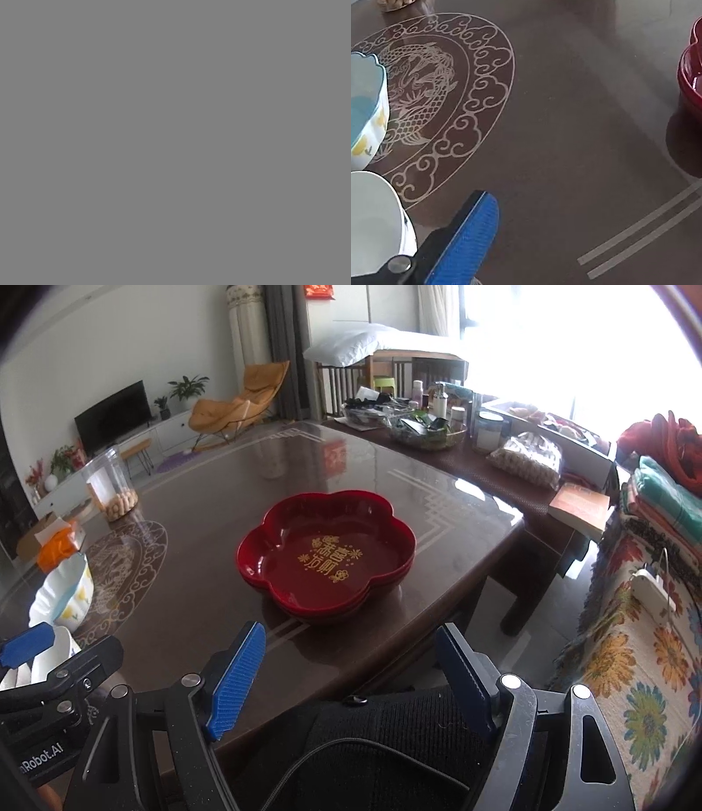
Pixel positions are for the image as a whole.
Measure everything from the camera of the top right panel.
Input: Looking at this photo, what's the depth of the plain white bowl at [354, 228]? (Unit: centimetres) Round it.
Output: About 26cm.
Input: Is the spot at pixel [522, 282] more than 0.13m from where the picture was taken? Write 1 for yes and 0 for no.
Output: 1
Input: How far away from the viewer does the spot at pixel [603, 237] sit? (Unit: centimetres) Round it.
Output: About 24cm.
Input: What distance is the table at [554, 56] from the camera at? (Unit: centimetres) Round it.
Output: About 37cm.
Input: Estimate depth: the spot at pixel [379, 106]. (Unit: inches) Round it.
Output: About 12in.
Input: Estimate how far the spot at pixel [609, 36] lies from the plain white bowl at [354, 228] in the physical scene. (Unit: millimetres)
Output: About 343mm.
